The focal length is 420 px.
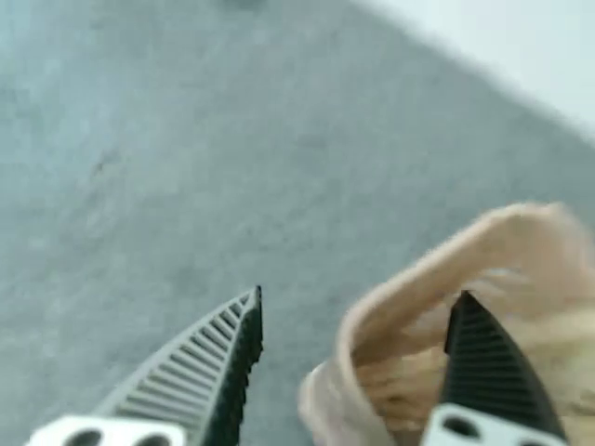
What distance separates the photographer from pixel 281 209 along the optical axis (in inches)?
10.45

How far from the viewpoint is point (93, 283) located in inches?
8.64

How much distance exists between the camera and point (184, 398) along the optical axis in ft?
0.28

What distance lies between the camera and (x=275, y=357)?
23.3cm

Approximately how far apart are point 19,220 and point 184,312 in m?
0.10

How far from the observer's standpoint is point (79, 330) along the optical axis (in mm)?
211

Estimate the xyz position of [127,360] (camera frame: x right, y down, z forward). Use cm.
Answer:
(-8.1, 7.0, 21.2)

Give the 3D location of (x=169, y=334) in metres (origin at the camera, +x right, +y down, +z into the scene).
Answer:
(-0.063, 0.059, 0.220)

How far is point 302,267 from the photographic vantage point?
25.8cm

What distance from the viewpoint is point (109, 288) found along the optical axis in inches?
8.69

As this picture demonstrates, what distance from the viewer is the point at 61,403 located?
198 millimetres

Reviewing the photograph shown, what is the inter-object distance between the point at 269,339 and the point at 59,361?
10.4 centimetres

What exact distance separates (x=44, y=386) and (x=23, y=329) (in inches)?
1.15

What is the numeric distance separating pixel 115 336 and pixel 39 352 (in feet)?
0.11

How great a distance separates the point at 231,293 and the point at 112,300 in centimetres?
6.2

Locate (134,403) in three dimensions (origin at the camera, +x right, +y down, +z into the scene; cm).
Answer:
(-3.0, 3.6, 8.3)

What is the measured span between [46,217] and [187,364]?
0.558 ft

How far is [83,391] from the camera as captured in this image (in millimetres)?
202
